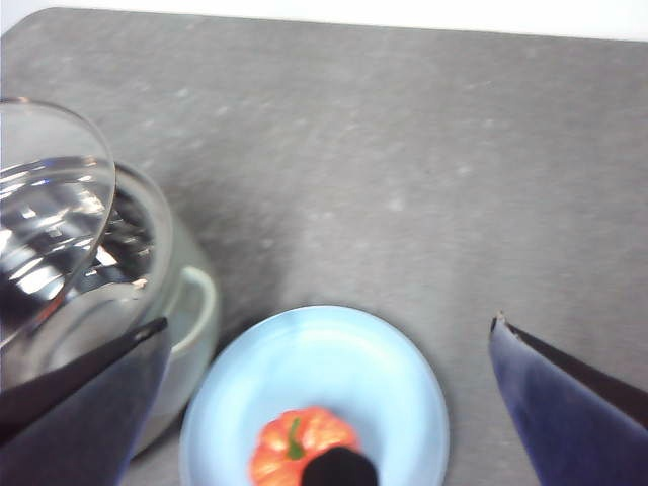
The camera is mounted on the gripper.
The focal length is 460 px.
What about the lid at column 57, row 167, within 0.5 meters of the jaw tips?
Options: No | Yes
Answer:
Yes
Estimate depth: the plate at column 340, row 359.
Options: 1.044 meters | 0.644 meters | 0.397 meters | 1.694 meters
Answer:
0.397 meters
What planar move lines the claw up with the orange pumpkin, no forward motion?
Options: left: 0.020 meters, up: 0.164 meters | left: 0.020 meters, down: 0.164 meters
Answer:
left: 0.020 meters, down: 0.164 meters
